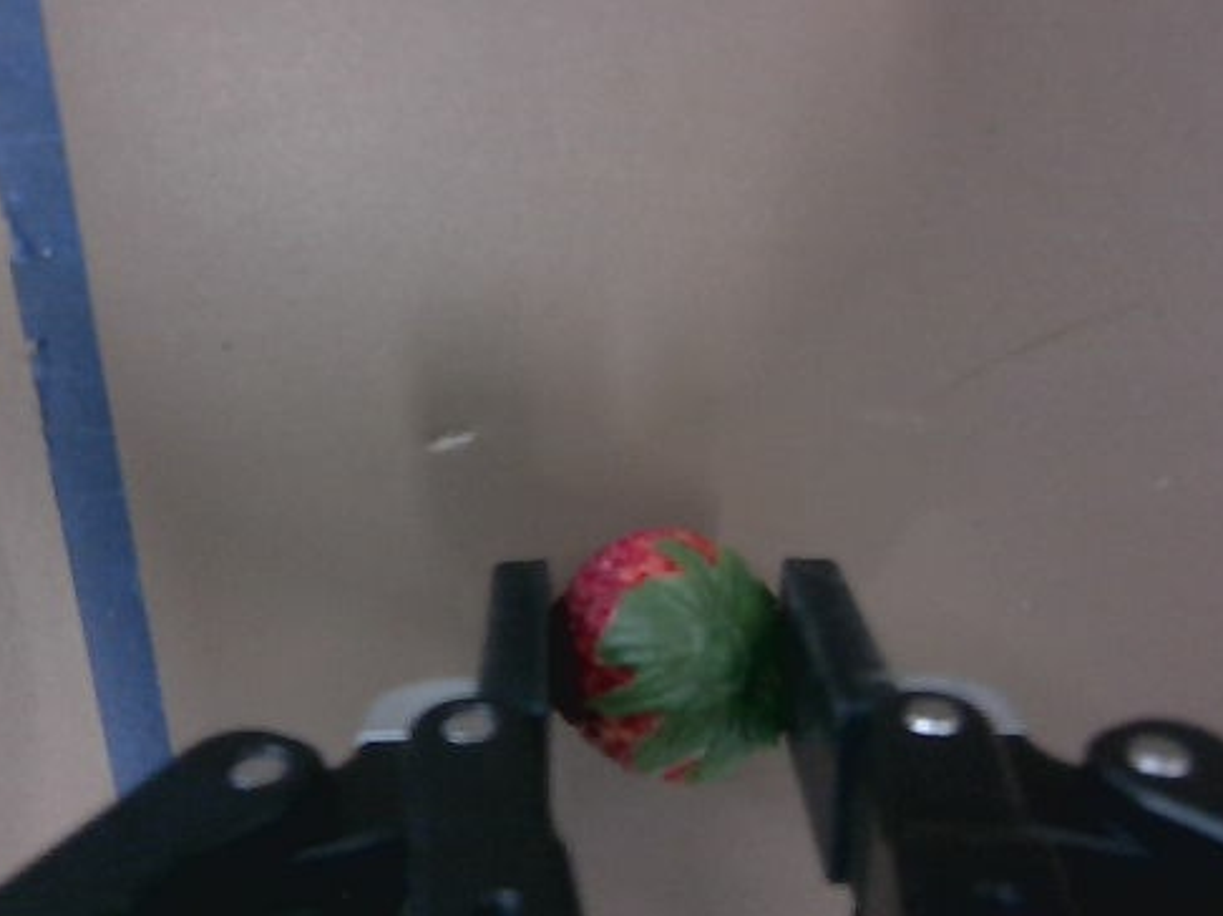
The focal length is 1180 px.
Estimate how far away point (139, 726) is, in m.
0.174
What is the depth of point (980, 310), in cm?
15.1
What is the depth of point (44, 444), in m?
0.159
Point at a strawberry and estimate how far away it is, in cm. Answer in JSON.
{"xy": [670, 653], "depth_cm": 14.2}
